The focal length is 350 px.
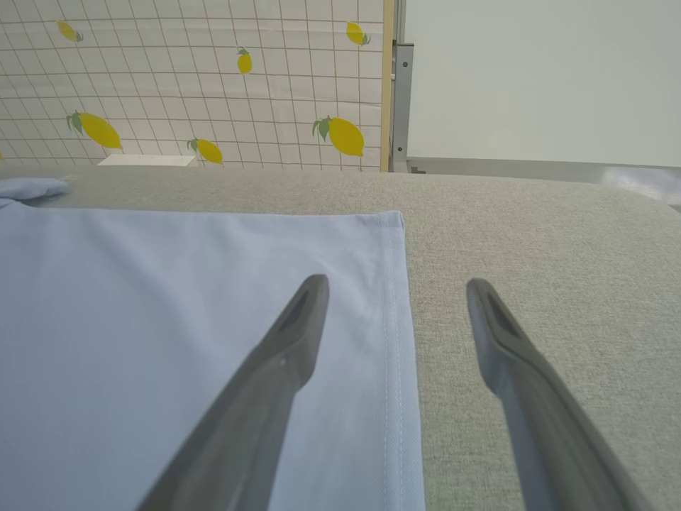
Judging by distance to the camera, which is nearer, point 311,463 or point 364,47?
point 311,463

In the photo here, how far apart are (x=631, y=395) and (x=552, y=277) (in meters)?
0.085

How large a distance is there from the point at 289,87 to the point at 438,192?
1.896ft

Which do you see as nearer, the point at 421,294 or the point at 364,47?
the point at 421,294

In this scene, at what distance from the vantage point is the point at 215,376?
7.05 inches

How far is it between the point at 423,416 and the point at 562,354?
0.087 m

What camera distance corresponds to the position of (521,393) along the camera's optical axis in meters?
0.068

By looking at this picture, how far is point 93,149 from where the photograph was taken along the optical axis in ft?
3.059

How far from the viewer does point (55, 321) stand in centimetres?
21.2

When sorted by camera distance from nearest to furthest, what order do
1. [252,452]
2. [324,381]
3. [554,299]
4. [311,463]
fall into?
[252,452] → [311,463] → [324,381] → [554,299]

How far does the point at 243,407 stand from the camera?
0.069 m

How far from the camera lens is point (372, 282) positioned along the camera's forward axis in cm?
22.4

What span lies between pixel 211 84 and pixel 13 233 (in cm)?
62.1

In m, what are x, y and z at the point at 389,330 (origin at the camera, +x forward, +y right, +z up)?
(0.193, 0.028, -0.042)

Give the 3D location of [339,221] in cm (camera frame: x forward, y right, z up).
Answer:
(27.8, 0.0, 2.7)

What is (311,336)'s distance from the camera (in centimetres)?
8.9

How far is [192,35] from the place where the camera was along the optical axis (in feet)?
2.403
